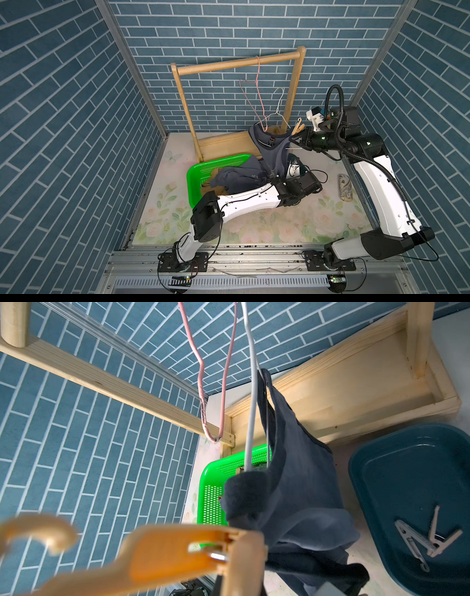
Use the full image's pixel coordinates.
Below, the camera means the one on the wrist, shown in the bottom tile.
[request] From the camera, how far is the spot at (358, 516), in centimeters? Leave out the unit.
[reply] 37.4
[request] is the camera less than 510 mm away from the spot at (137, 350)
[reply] No.
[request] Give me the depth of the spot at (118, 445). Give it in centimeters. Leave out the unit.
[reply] 67.6
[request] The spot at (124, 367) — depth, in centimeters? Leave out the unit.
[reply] 69.6
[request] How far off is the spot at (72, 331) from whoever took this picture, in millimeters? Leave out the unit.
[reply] 585
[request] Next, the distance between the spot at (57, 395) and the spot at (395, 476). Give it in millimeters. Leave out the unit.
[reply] 926
